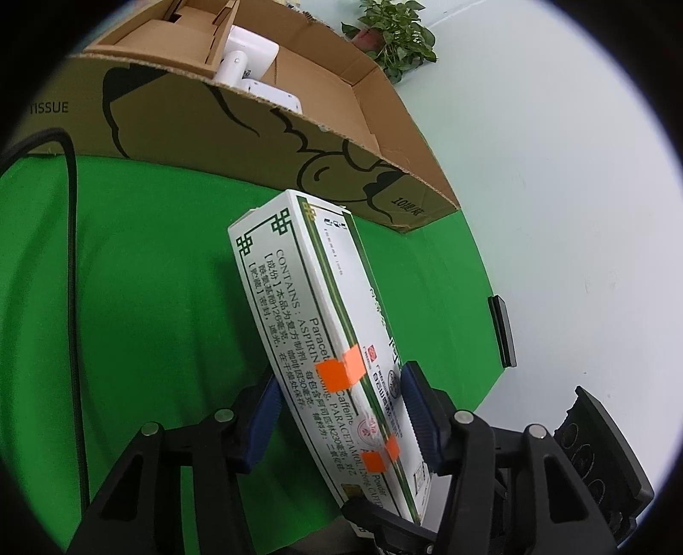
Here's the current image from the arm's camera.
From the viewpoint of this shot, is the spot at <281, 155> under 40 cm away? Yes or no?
yes
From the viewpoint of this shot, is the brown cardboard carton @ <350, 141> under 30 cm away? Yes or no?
yes
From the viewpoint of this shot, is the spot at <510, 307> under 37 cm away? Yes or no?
no
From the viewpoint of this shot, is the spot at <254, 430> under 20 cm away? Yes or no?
yes
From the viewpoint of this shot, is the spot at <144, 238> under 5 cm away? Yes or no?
no
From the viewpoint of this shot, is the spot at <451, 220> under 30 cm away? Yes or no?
no
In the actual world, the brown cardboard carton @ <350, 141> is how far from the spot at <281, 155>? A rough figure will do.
approximately 4 cm
